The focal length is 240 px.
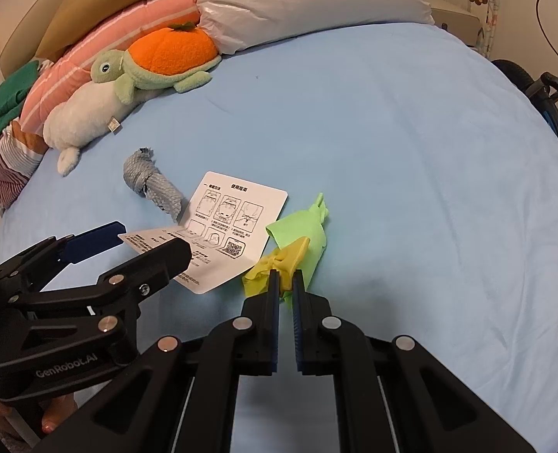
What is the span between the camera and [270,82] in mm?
273

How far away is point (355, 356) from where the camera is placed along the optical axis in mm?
62

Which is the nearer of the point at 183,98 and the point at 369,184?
the point at 369,184

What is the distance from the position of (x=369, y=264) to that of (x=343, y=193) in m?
0.061

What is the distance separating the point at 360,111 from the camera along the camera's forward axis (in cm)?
21.8

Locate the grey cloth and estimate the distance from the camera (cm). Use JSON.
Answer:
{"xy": [151, 182], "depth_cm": 21.2}

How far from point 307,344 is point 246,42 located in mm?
432

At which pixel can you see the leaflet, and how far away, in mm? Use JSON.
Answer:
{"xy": [230, 232], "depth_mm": 191}

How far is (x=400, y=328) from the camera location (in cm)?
13.4

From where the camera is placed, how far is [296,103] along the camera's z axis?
0.794ft

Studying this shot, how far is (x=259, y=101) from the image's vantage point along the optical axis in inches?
10.14

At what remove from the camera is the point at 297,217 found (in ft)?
0.531

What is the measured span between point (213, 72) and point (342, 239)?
34.2cm

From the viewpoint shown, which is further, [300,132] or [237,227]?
[300,132]

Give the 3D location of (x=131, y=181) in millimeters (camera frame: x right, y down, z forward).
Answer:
(-162, -47, 223)

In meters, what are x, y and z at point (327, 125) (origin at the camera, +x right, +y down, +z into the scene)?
(0.047, -0.099, 0.218)

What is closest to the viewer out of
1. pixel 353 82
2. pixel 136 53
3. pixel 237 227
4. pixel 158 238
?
pixel 158 238

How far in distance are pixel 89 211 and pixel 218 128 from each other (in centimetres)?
21.4

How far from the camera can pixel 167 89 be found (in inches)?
13.28
